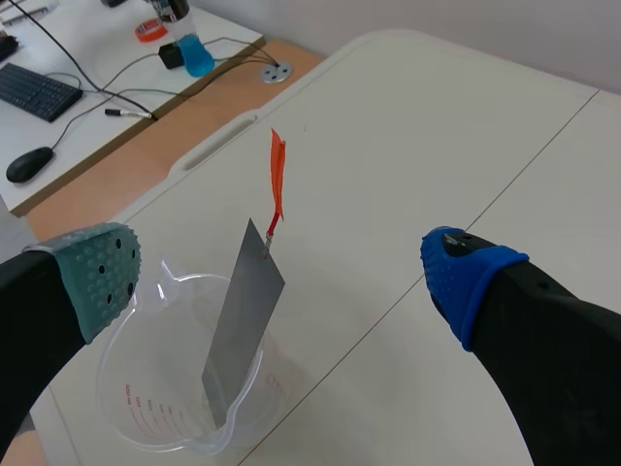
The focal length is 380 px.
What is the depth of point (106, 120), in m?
0.873
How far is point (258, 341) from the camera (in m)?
0.185
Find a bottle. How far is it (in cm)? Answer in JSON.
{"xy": [186, 29], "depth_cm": 83.8}
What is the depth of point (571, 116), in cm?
35.5
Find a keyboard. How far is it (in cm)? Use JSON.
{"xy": [46, 97], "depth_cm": 96.7}
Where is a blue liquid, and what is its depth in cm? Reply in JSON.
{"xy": [199, 60], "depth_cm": 89.5}
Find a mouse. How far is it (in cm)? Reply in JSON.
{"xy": [29, 164], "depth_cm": 80.9}
